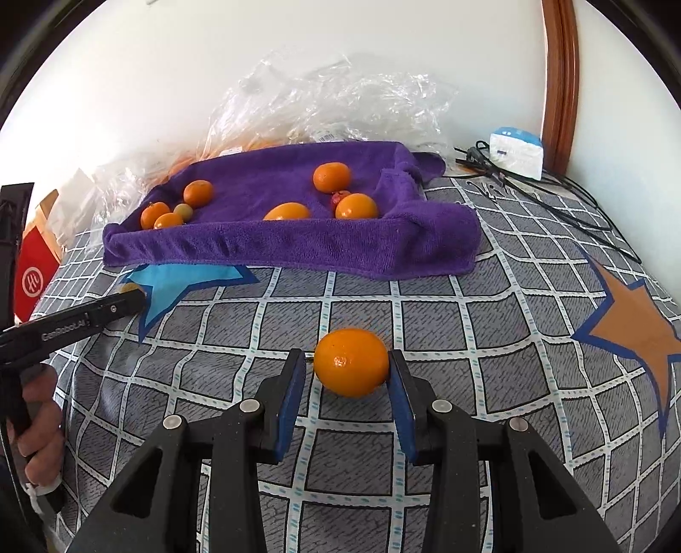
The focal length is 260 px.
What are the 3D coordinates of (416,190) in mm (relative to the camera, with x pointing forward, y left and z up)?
(205, -60, 84)

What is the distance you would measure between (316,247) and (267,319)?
5.9 centimetres

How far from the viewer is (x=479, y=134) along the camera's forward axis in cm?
40.8

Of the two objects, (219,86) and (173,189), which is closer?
(173,189)

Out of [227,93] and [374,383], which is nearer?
[374,383]

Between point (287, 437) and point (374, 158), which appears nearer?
point (287, 437)

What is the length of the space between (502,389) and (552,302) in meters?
0.080

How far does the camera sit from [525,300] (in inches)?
5.37

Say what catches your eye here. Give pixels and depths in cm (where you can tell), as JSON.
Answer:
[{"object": "red bag", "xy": [34, 277]}, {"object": "orange", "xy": [351, 362], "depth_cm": 10.3}]

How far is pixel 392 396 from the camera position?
3.84 inches

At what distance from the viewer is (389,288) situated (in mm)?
170

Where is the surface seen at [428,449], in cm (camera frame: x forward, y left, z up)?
(6.4, -2.4, -4.7)

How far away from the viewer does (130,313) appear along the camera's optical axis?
15.8 cm

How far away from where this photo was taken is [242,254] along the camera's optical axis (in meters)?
0.194

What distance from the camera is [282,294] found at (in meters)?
0.175

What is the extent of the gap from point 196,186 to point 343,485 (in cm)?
33.4

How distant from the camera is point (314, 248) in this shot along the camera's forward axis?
0.590ft

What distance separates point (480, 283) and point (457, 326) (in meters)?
0.044
